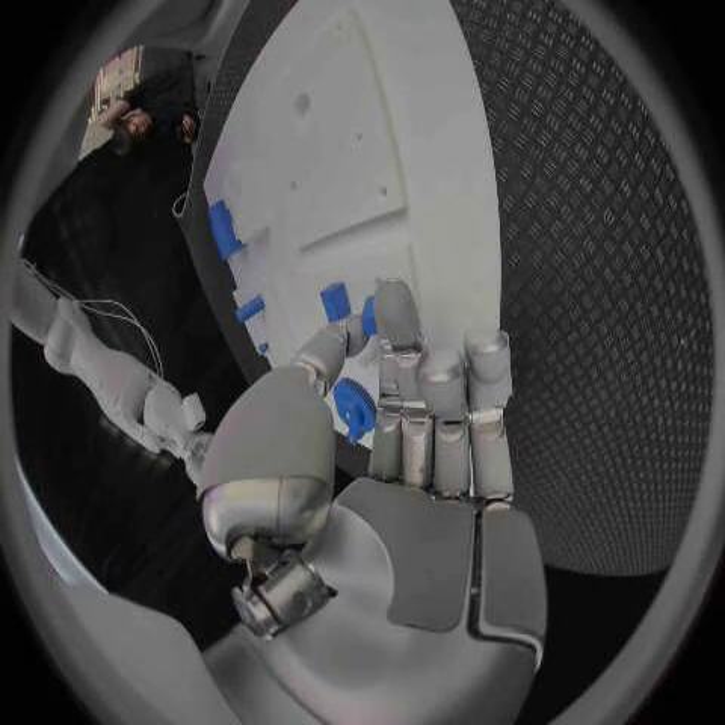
Say whether the spot at pixel column 237, row 227 is located less than 11 centimeters from the camera that shot this.
Answer:
No
Please report the distance between the lens and the spot at pixel column 505, row 257.
Answer:
9.0 centimeters
Could you estimate how far the spot at pixel column 411, row 213 is from the camera?
Answer:
10.6 centimeters
How long would a straight line from the spot at pixel column 411, row 213 to the spot at pixel column 237, row 227 be?
Answer:
21.3 centimeters
Camera-to-spot at pixel column 219, row 180 range?
Answer:
19.2 centimeters
Give an estimate of the distance between the spot at pixel column 219, row 180 and the spot at pixel column 385, row 260.
Answer:
26.7 centimeters
Range to the spot at pixel column 325, row 219?
Answer:
13.3 centimeters
So is the spot at pixel column 370, row 378 further from the camera than 30 centimeters, would you say?
Answer:
No
